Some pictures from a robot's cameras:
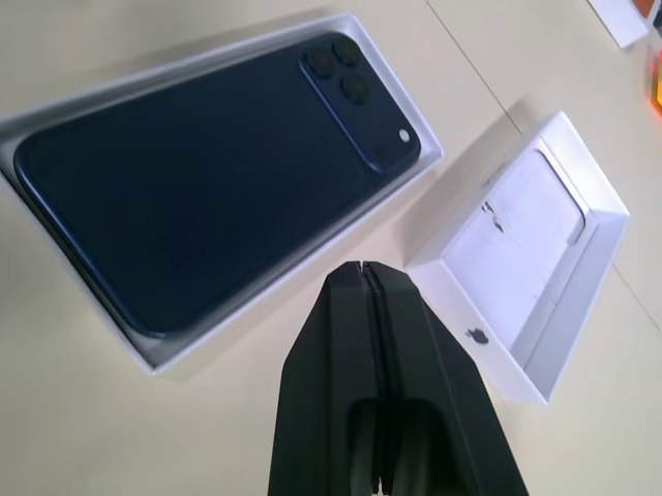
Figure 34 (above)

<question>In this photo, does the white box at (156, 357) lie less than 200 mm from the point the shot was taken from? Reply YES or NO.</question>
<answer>YES</answer>
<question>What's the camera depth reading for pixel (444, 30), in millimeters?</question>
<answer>271 mm</answer>
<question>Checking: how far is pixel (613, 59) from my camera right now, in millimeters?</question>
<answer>398 mm</answer>
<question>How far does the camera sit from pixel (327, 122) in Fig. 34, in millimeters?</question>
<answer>185 mm</answer>
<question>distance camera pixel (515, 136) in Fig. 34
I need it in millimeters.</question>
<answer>276 mm</answer>
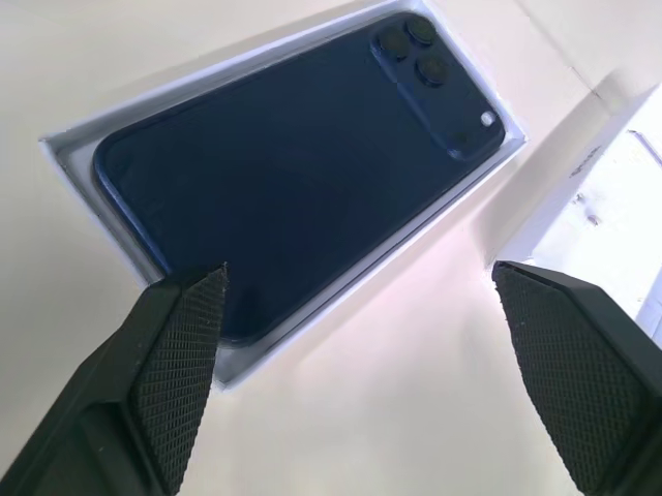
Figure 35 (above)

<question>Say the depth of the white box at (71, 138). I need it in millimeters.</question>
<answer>132 mm</answer>
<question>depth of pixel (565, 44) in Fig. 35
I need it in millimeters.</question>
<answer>249 mm</answer>
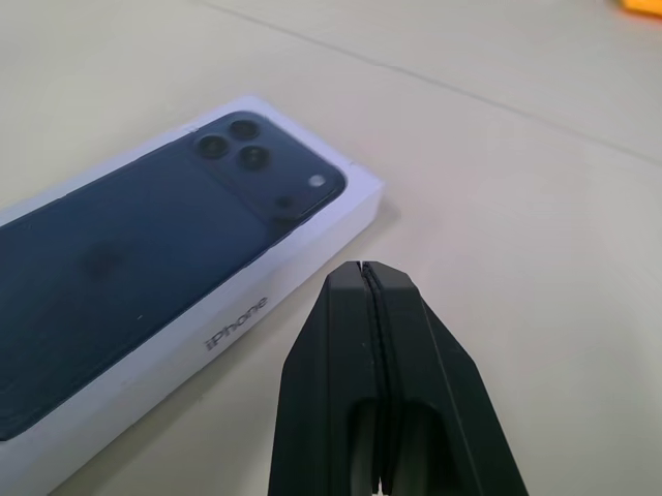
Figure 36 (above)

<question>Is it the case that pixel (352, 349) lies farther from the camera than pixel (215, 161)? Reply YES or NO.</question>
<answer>NO</answer>
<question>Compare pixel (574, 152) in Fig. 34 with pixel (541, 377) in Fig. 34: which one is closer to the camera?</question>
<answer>Pixel (541, 377) in Fig. 34</answer>
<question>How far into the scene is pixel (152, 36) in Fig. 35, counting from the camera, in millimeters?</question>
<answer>154 mm</answer>
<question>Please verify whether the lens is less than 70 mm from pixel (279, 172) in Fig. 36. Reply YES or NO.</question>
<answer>NO</answer>
